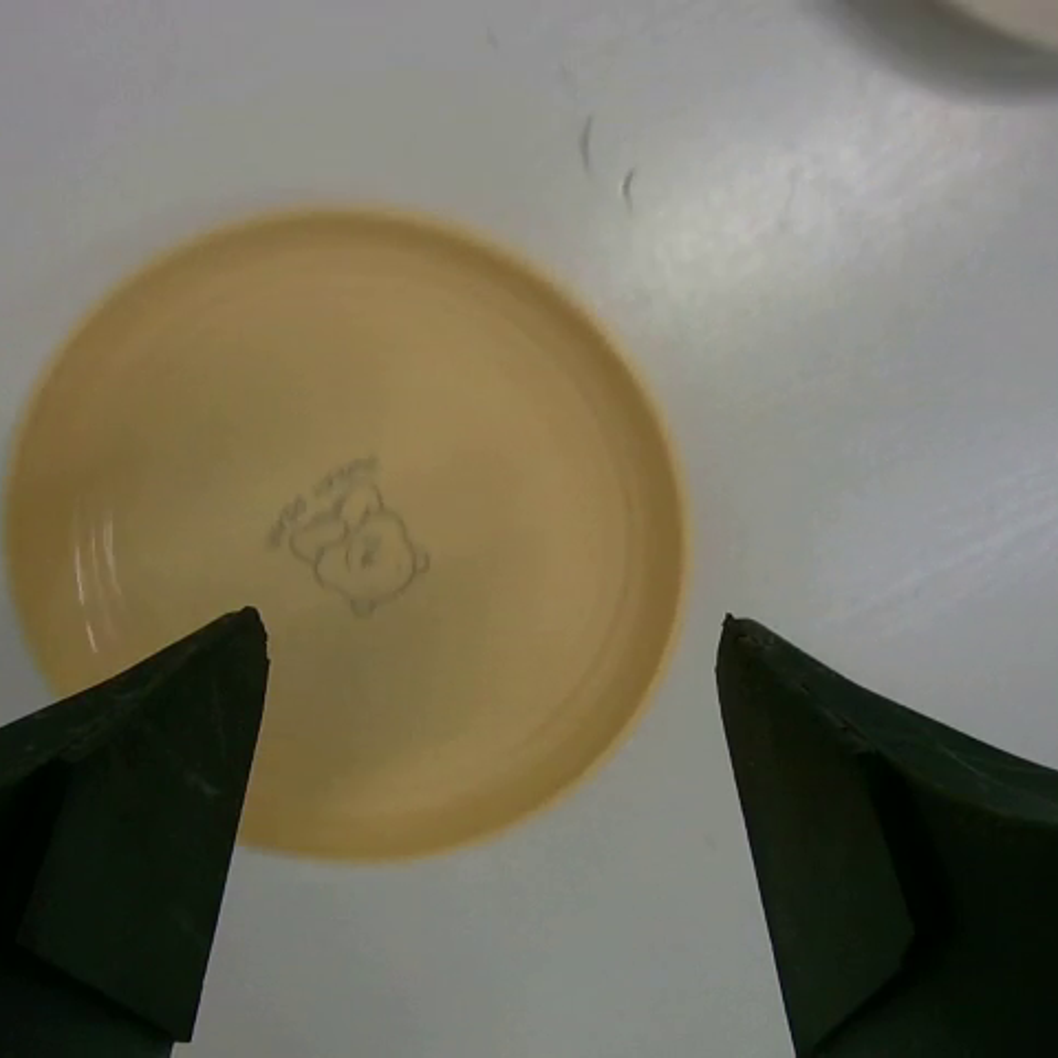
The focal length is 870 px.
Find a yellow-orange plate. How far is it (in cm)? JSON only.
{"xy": [342, 424], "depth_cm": 26.1}
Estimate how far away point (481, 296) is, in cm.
24.9
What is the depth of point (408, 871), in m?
0.302
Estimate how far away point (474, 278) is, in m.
0.247
